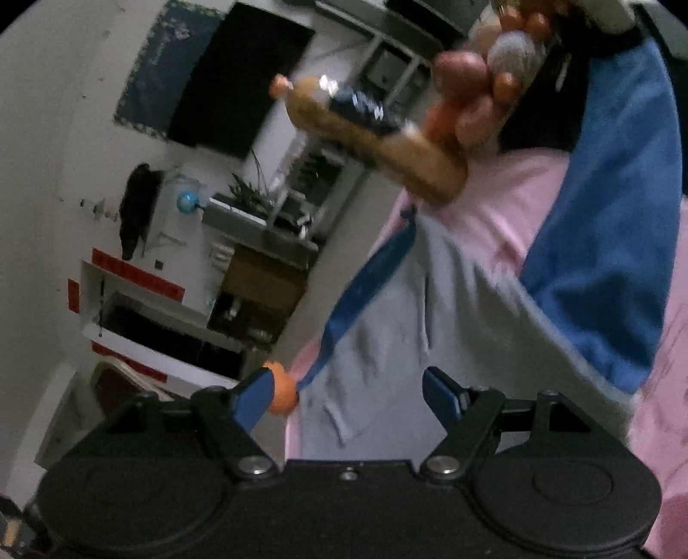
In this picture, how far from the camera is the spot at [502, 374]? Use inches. 9.4 in.
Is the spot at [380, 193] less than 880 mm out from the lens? No.
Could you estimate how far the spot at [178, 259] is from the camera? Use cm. 251.1 cm.
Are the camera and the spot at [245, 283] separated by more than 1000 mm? Yes.
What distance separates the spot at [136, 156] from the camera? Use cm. 196.1 cm.
